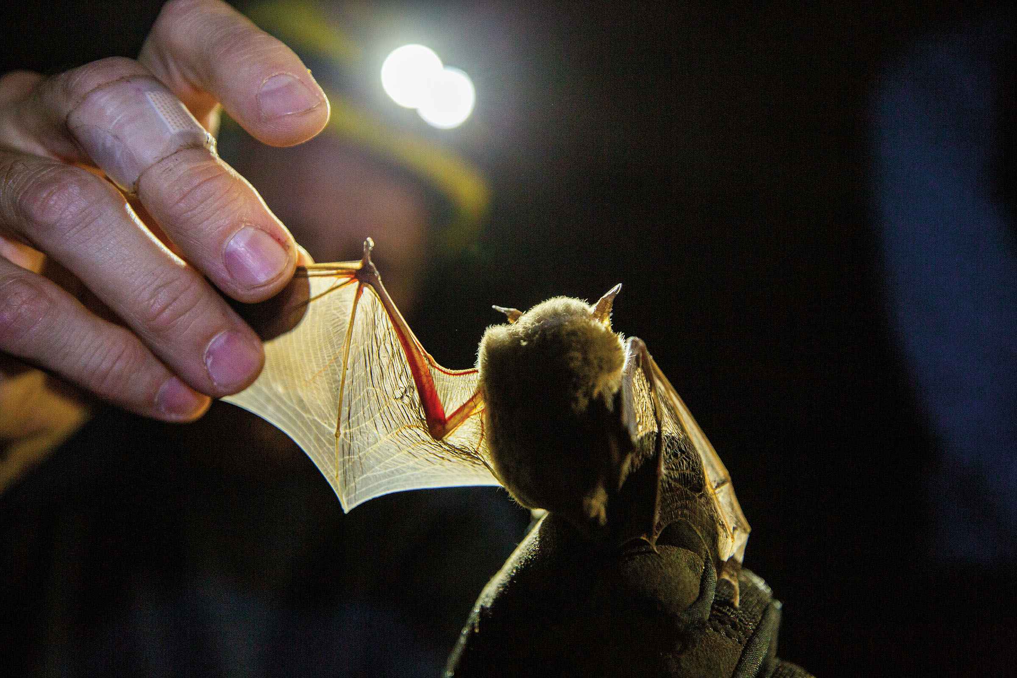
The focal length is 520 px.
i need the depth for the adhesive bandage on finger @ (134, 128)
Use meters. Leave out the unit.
0.092
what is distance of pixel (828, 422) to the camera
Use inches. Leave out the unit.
5.4
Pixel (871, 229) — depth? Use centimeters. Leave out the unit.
13.5
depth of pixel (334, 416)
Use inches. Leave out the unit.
4.4
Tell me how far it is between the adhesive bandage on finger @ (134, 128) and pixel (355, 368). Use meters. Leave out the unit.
0.057
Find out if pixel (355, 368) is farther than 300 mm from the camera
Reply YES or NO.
NO.
